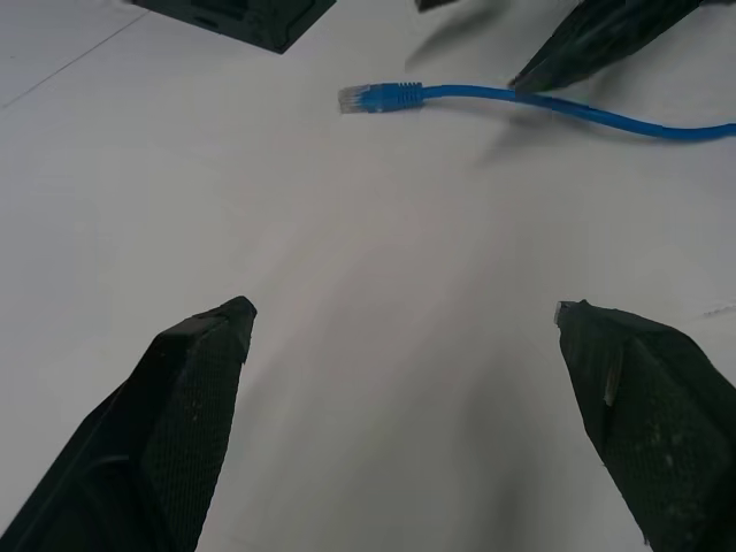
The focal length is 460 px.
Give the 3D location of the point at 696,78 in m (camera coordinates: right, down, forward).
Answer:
(0.155, -0.094, 0.211)

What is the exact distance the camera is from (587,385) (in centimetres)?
8.6

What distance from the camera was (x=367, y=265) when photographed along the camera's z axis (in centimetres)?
17.9

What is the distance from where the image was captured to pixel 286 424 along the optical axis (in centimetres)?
14.4

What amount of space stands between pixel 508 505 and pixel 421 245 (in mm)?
96

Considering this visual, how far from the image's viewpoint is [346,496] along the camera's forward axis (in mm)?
131

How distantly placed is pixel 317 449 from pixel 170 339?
0.080 meters

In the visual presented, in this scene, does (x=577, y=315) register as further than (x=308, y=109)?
No

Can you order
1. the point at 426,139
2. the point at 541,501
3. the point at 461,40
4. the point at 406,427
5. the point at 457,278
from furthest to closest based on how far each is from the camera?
1. the point at 461,40
2. the point at 426,139
3. the point at 457,278
4. the point at 406,427
5. the point at 541,501

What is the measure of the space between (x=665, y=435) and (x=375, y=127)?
0.182 metres

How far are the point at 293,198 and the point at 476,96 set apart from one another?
0.320ft

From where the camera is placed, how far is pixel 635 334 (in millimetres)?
72

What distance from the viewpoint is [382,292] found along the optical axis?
0.566ft

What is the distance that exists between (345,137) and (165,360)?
166 mm

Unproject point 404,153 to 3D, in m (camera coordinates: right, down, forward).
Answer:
(0.016, -0.057, 0.206)

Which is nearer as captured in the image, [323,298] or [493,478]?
[493,478]

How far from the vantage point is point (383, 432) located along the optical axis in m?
0.144

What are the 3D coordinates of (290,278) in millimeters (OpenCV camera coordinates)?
(-30, 0, 178)

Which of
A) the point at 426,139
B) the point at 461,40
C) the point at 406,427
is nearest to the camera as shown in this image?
the point at 406,427

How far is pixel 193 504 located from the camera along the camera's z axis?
70 millimetres

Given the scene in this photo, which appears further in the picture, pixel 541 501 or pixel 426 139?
pixel 426 139

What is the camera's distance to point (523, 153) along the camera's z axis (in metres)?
0.200

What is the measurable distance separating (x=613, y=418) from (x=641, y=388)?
0.011m
